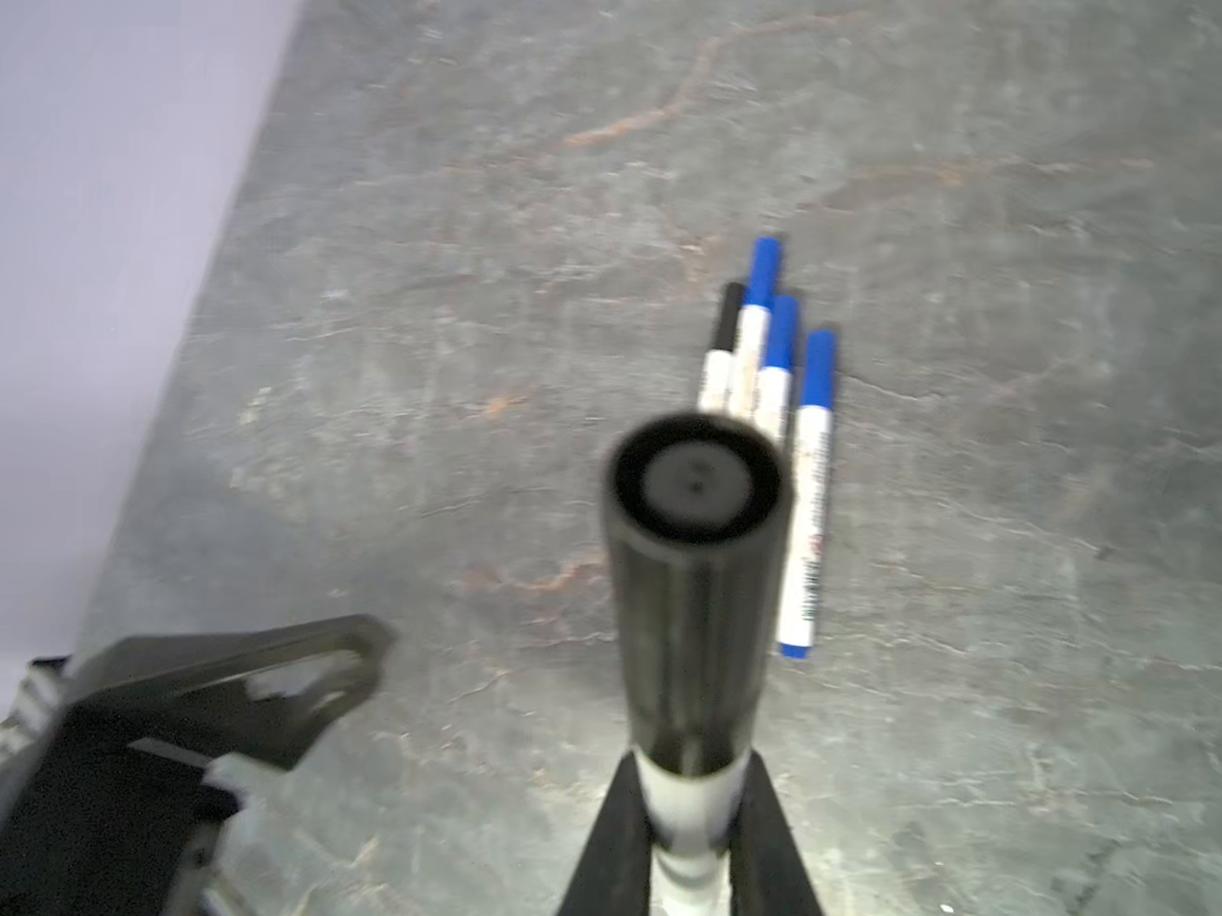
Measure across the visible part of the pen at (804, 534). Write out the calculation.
Actual size ≈ 13.7 cm
Edge pixels: (794, 657), (822, 331)
Size in pixels = sqrt((822 - 794)^2 + (657 - 331)^2) = 327 px
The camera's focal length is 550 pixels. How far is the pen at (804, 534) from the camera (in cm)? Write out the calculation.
Depth = focal length * actual size / size in pixels = 550 * 13.7 / 327 = 23.0 cm
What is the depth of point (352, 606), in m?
0.363
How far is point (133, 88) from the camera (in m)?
0.485
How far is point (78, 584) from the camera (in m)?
0.531
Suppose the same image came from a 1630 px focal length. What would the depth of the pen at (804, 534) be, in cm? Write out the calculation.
Depth = focal length * actual size / size in pixels = 1630 * 13.7 / 327 = 68.3 cm
